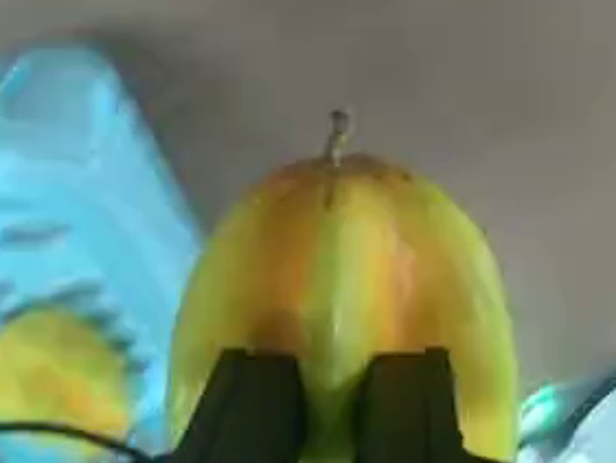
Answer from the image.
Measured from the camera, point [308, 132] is 48.5 centimetres away.
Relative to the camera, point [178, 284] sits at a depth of 32.4 centimetres.
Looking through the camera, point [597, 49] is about 47.1 centimetres away.
